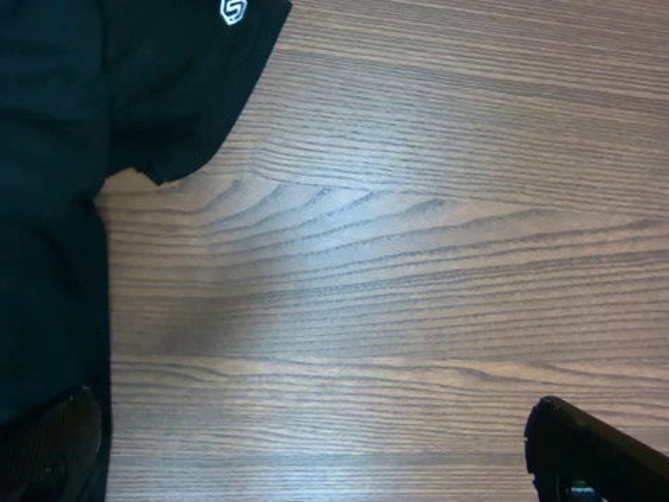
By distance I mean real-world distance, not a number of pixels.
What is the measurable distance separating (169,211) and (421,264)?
0.18 meters

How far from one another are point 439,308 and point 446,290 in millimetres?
14

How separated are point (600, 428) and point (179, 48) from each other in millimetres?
295

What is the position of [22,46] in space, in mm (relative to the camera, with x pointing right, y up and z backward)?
(-175, 115, -246)

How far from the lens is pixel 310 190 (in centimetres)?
31.3

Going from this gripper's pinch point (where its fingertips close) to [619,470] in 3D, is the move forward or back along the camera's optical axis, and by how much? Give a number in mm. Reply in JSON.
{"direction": "back", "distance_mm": 26}

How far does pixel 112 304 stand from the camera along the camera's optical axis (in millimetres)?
292

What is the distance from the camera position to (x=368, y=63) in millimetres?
315

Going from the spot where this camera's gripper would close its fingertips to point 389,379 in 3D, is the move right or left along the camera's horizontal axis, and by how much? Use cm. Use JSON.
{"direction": "right", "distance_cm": 4.5}

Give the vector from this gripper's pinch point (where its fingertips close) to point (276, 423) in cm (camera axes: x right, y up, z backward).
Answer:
(-3.7, -8.9, -22.6)

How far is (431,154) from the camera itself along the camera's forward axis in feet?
1.08

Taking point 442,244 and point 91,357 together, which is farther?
point 442,244

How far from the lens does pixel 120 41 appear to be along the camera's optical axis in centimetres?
27.3

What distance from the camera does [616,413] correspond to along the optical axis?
0.38 metres

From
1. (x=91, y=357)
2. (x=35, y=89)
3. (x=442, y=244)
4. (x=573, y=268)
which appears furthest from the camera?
(x=573, y=268)

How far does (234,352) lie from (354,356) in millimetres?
86

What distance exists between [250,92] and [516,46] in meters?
0.20

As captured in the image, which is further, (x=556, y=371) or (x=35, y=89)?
(x=556, y=371)

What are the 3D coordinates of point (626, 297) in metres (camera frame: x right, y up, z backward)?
(0.236, -0.038, -0.372)

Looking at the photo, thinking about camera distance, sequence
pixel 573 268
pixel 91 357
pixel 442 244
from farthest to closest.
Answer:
1. pixel 573 268
2. pixel 442 244
3. pixel 91 357

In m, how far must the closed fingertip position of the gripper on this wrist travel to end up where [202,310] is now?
0.23

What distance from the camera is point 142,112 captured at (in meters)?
0.28

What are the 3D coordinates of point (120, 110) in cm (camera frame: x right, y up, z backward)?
(-13.3, 8.7, -27.4)

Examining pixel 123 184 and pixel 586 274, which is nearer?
pixel 123 184

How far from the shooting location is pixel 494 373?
1.158 feet

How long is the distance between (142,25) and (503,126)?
257mm

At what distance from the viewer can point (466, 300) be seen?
13.53 inches
